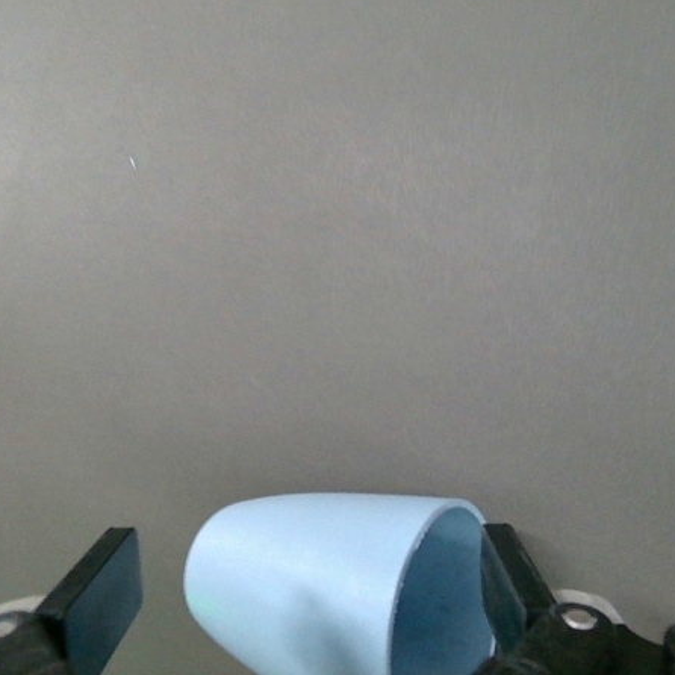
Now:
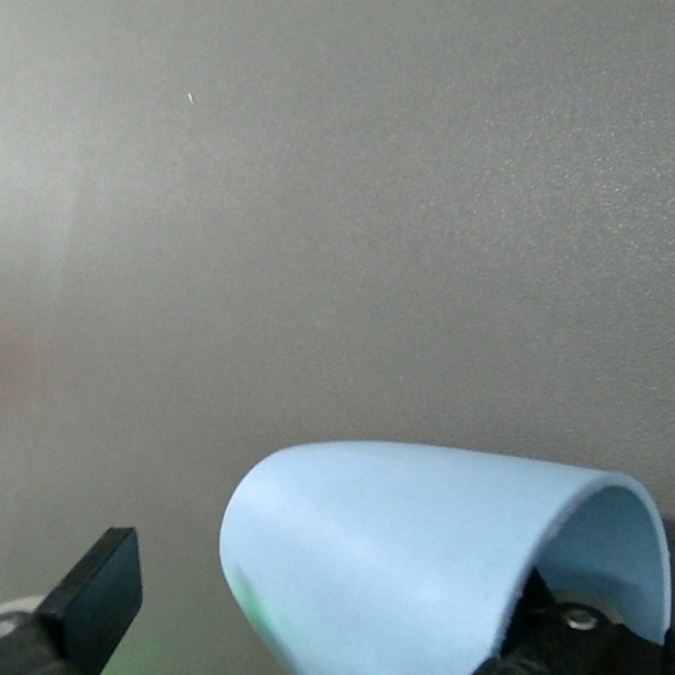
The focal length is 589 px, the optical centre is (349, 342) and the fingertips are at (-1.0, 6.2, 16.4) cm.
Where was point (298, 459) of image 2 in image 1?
[246, 511]
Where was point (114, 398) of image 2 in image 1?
[48, 424]
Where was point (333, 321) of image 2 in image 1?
[267, 381]
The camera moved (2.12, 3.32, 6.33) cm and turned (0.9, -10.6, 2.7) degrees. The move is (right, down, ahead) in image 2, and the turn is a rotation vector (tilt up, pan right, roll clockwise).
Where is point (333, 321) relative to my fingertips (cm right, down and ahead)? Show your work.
Match in image 1: (267, 381)
Lens distortion: small
Without the rotation = (267, 381) rotated by (-0.9, 10.6, -2.7) degrees = (379, 391)
Shift in y = 391 − 321 = 70 px
Pixels from centre = 391 − 342 = 49 px
Depth = (focal length × move down − pixels from centre × move ahead) ÷ shift = (589 × 3.32 − 49 × 6.33) ÷ 70 = (1955.48 − 310.17) ÷ 70 = 1645.31 ÷ 70 = 23.5 cm
Right of the camera = (x − centre x) × depth ÷ focal length = (333 − 349) × 23.5 ÷ 589 = -0.6 cm
Down from the camera = (y − centre y) × depth ÷ focal length = (321 − 342) × 23.5 ÷ 589 = -0.8 cm
From the fingertips = (right, down, depth) − fingertips = (-0.6, -0.8, 23.5) − (-1.0, 6.2, 16.4) = (0.4, -7.0, 7.1) cm
Between the fingers? no
